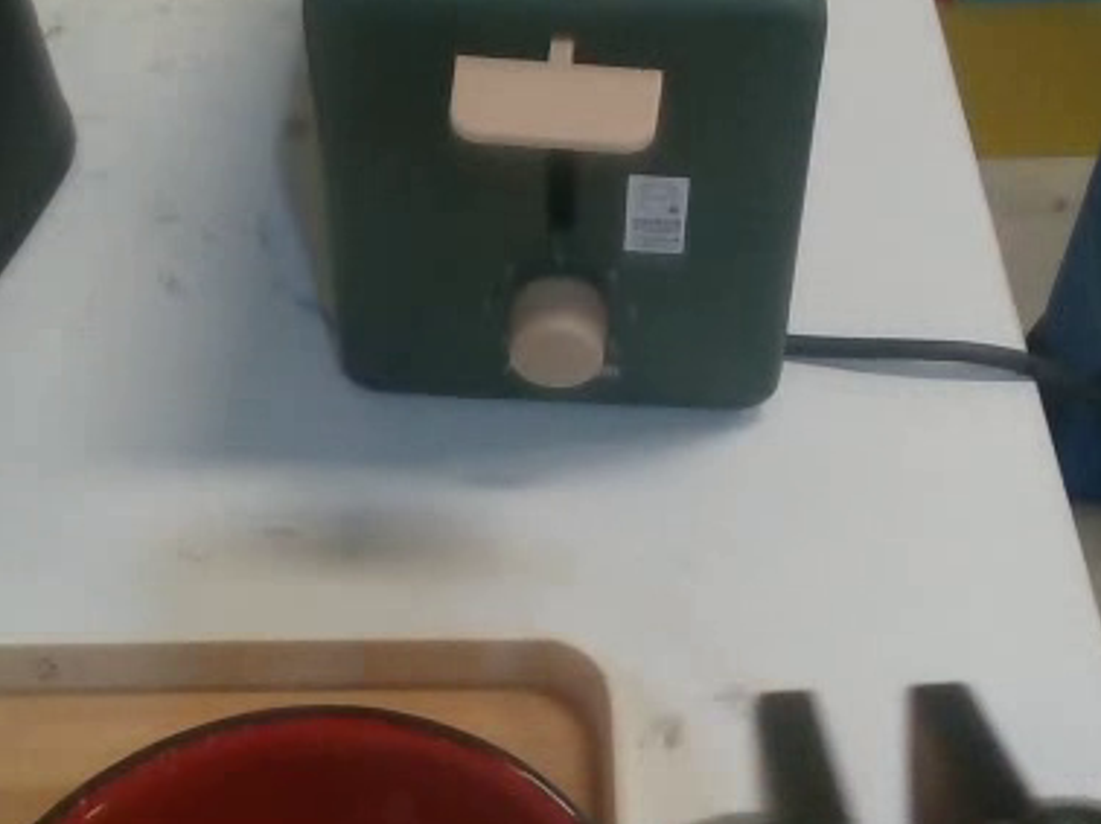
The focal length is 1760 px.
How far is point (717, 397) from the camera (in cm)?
52.9
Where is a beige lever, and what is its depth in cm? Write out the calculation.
Pixel: (566, 106)
Opposite edges: (456, 87), (659, 101)
Size in pixels = sqrt((659 - 456)^2 + (101 - 87)^2) = 203 px
True size ≈ 4.8 cm
Distance from the camera = focal length * true size / size in pixels = 1760 * 4.8 / 203 = 41.6 cm
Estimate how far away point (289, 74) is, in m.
0.640
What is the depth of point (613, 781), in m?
0.444
